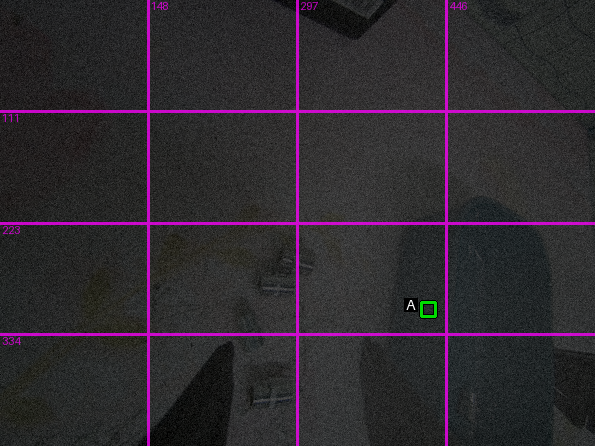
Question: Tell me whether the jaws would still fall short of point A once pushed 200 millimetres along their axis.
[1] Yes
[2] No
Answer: [2]

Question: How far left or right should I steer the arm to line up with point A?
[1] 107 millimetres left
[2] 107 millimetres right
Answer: [2]

